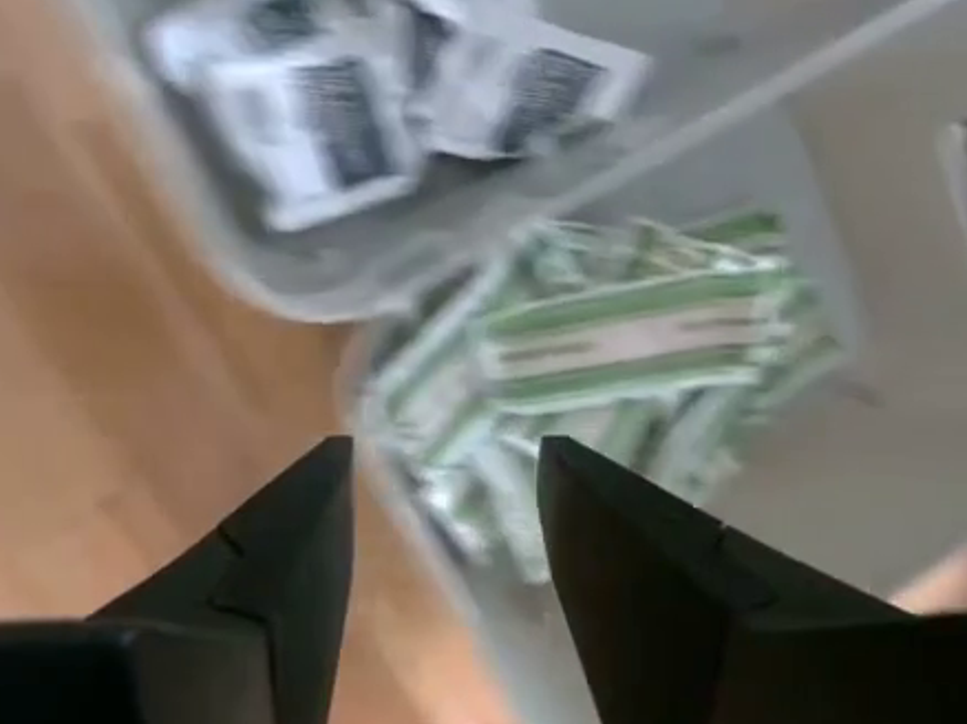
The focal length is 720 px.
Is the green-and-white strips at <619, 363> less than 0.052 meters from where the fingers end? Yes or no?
No

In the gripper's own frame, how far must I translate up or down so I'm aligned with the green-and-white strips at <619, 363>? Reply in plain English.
The up/down move of the end effector in its own frame that lines it up with the green-and-white strips at <619, 363> is 0.027 meters down.

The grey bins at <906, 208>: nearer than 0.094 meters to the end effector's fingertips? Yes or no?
No

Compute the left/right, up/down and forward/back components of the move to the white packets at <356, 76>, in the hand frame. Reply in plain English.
Relative to the gripper's fingertips, the white packets at <356, 76> are positioned 0.020 meters to the left, 0.055 meters up and 0.125 meters forward.

